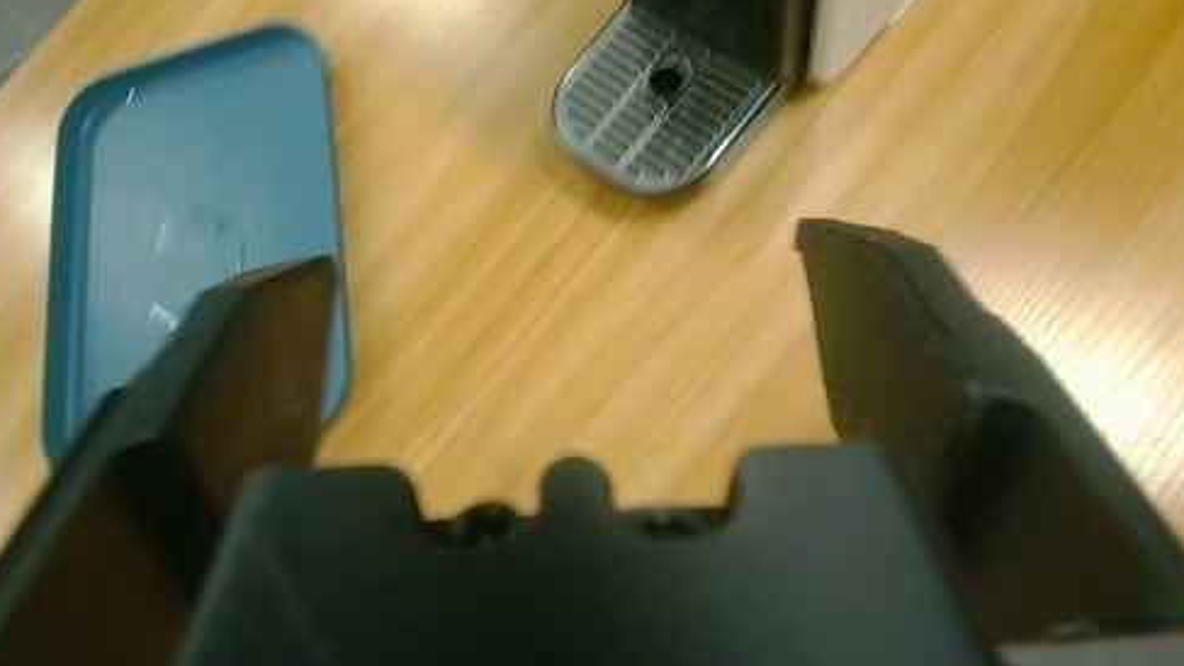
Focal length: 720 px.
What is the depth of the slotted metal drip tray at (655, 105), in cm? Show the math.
Physical size ≈ 7.4 cm
Opposite edges: (603, 176), (702, 44)
Apparent size = √((702 − 603)² + (176 − 44)²) = 165 px
Depth = focal length × physical size ÷ apparent size = 720 × 7.4 ÷ 165 = 32.3 cm
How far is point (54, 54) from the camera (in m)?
0.453
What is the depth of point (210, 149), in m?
0.401
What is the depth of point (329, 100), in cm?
38.8
